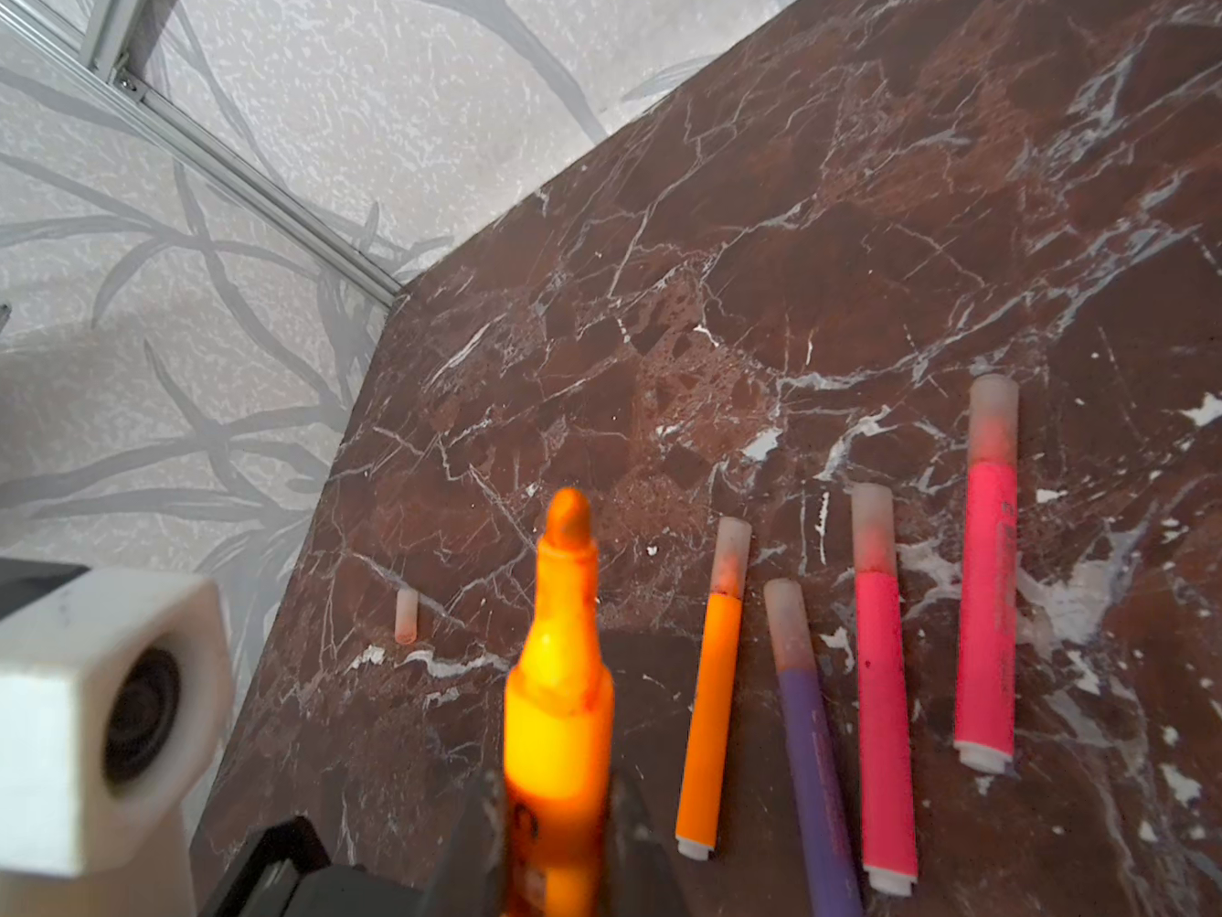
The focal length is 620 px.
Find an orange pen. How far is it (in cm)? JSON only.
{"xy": [558, 683], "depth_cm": 8.0}
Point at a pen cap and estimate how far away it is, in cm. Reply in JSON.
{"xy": [997, 389], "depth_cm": 23.6}
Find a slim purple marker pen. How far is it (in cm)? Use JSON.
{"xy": [838, 915], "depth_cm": 19.9}
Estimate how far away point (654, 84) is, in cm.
59.3
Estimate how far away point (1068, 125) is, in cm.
27.8
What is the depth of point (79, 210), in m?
0.66
